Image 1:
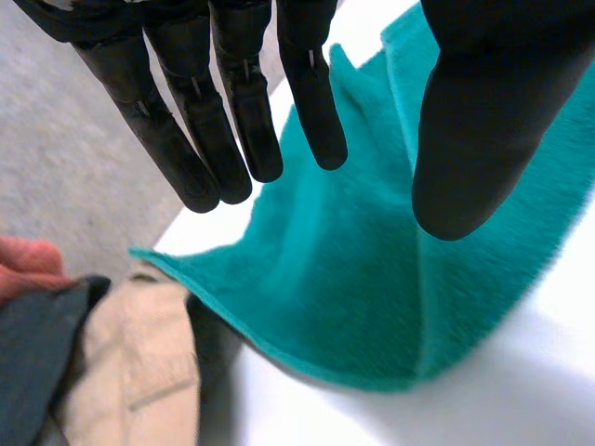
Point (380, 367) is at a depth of 182 millimeters.
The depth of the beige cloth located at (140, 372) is 206 millimeters.
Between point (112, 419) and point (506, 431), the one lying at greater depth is point (112, 419).
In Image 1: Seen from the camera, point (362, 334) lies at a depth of 201 millimeters.
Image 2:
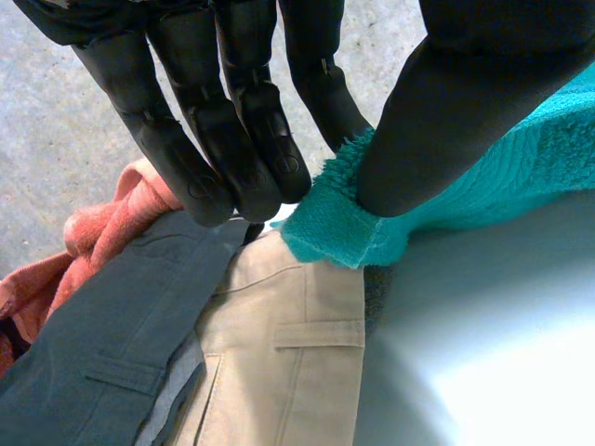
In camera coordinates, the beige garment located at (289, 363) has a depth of 197 millimeters.
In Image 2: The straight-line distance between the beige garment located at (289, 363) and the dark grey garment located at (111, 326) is 132 millimeters.
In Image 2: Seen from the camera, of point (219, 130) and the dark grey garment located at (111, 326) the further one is the dark grey garment located at (111, 326).
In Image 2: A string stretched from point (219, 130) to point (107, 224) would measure 285 millimeters.
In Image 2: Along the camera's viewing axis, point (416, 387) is 162 millimeters out.
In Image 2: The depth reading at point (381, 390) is 166 millimeters.
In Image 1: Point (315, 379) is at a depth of 206 millimeters.
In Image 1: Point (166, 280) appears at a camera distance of 224 millimeters.
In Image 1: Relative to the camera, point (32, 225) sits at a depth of 521 millimeters.
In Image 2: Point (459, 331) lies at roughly 173 millimeters from the camera.
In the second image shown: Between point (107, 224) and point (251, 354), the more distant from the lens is point (107, 224).
